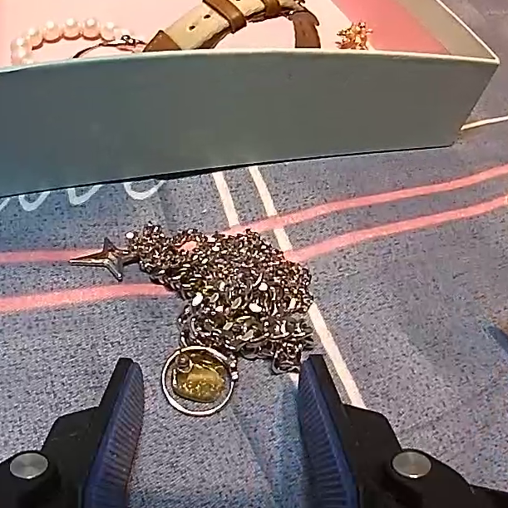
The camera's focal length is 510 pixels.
If the items were numbered upward starting from the bottom of the picture, which of the brown-strapped watch or the round pendant gets the smaller number?

the round pendant

Scanning this photo from bottom to top, which of the brown-strapped watch or the round pendant do you reach last?

the brown-strapped watch

